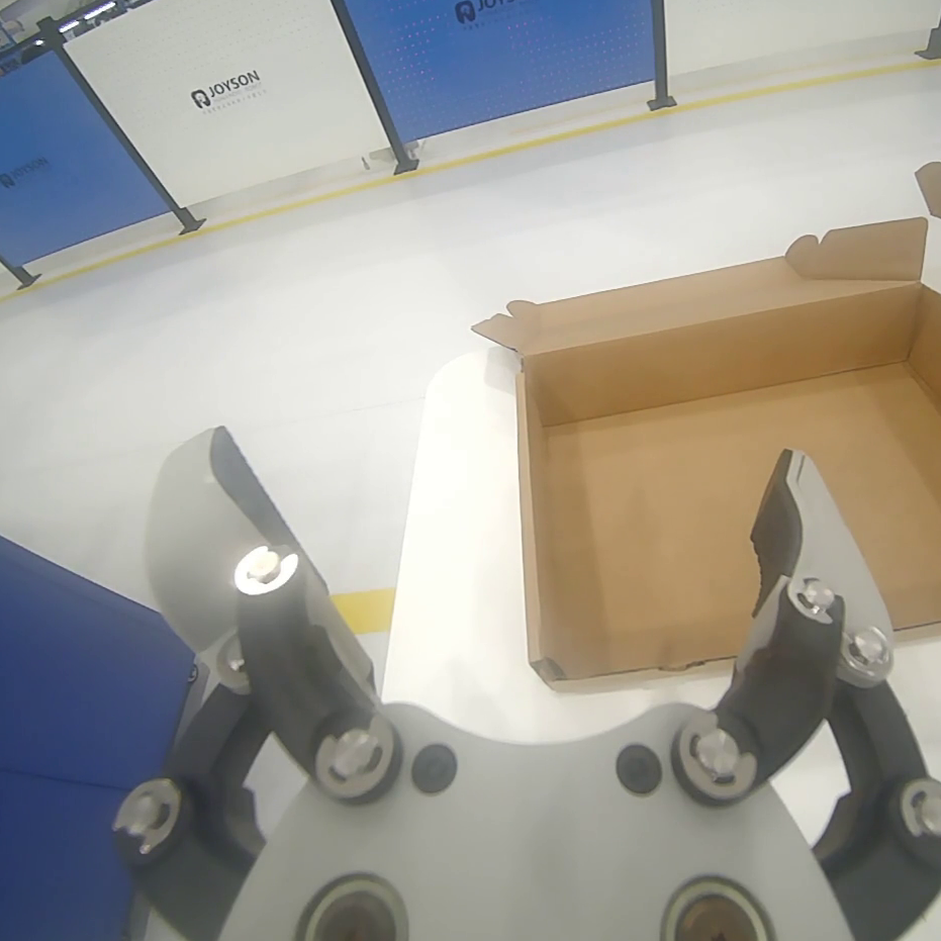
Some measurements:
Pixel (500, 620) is 0 mm above the table.
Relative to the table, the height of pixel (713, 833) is 241 mm.
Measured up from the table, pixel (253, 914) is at 254 mm.
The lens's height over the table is 317 mm.
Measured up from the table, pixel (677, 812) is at 241 mm.
